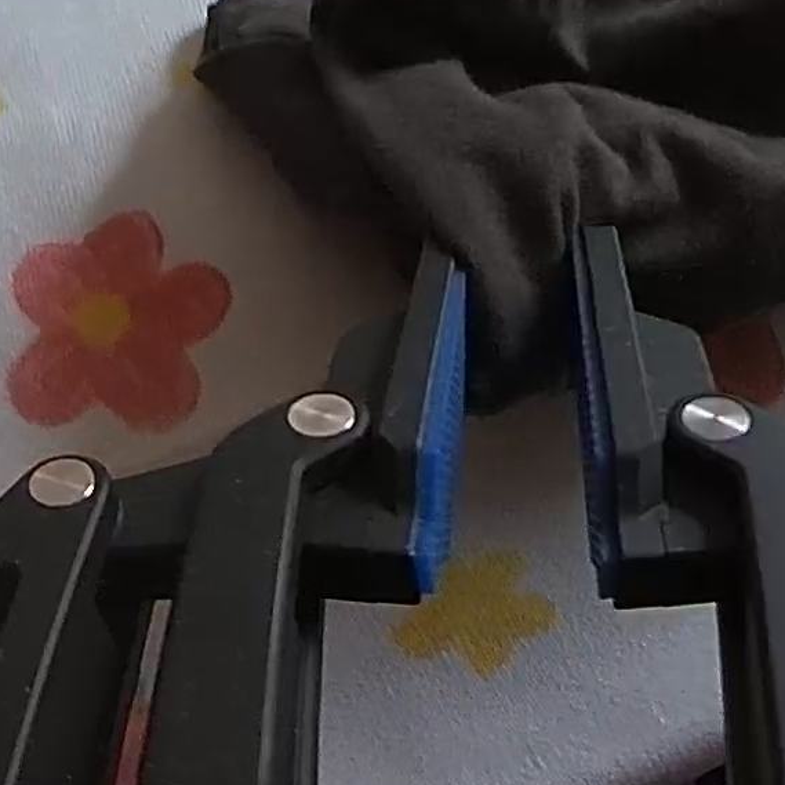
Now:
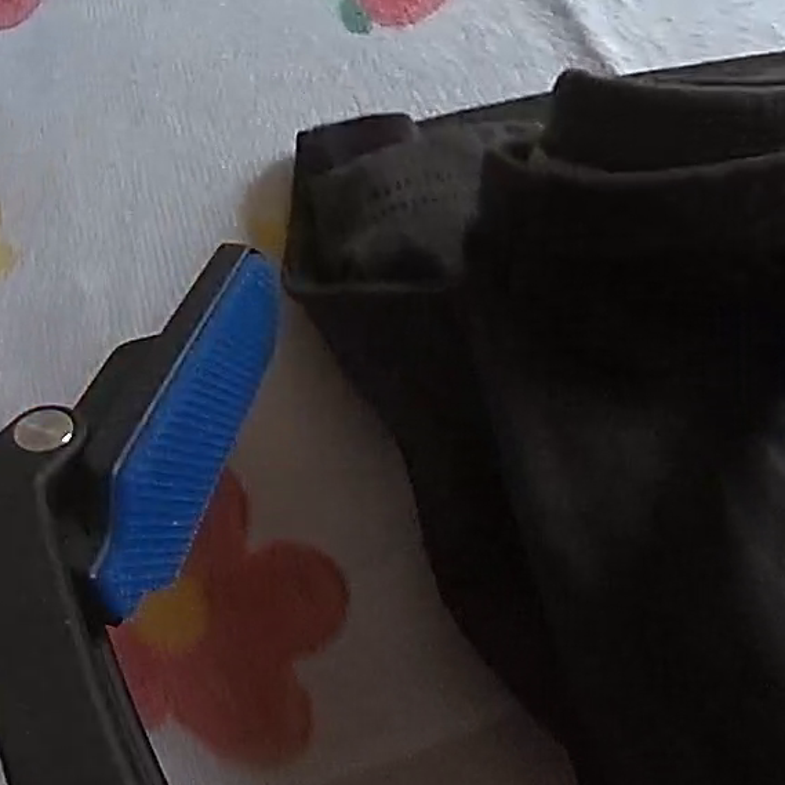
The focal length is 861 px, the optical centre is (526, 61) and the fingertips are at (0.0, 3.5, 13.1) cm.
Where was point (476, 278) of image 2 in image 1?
[318, 28]
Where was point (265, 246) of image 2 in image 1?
[185, 78]
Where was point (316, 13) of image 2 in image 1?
out of view
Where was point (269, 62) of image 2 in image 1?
out of view
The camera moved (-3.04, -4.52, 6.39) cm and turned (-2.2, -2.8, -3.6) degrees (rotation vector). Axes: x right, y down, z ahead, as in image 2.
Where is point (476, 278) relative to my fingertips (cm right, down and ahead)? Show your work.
Match in image 1: (318, 28)
Lens distortion: small
Without the rotation = (318, 28) rotated by (2.2, 2.8, 3.6) degrees = (365, -16)
Disparity in y = -16 - 278 = -294 px
Pixels from centre = -16 - 61 = -77 px
Depth = (focal length * move down - pixels from centre * move ahead) / disparity = (861 * (-4.52) - (-77) * 6.39) / (-294) = (-3891.72 - (-492.03)) / (-294) = -3399.69 / (-294) = 11.6 cm
Right of the camera = (x - centre x) * depth / focal length = (476 - 526) * 11.6 / 861 = -0.7 cm
Down from the camera = (y - centre y) * depth / focal length = (278 - 61) * 11.6 / 861 = 2.9 cm
From the fingertips = (right, down, depth) - fingertips = (-0.7, 2.9, 11.6) - (0.0, 3.5, 13.1) = (-0.7, -0.6, -1.5) cm
Between the fingers? yes
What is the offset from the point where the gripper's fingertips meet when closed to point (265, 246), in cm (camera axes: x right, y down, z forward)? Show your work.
Match in image 1: (185, 78)
Lens distortion: noticeable, but triangulation still works here
Without the rotation = (185, 78) rotated by (2.2, 2.8, 3.6) degrees = (233, 25)
Disparity in y = 25 - 246 = -221 px
Pixels from centre = 25 - 61 = -36 px
Depth = (focal length * move down - pixels from centre * move ahead) / disparity = (861 * (-4.52) - (-36) * 6.39) / (-221) = (-3891.72 - (-230.04)) / (-221) = -3661.68 / (-221) = 16.6 cm
Right of the camera: about -5.3 cm
Down from the camera: about 3.7 cm
From the fingertips = (right, down, depth) - fingertips = (-5.3, 3.7, 16.6) - (0.0, 3.5, 13.1) = (-5.3, 0.2, 3.5) cm
Between the fingers? no
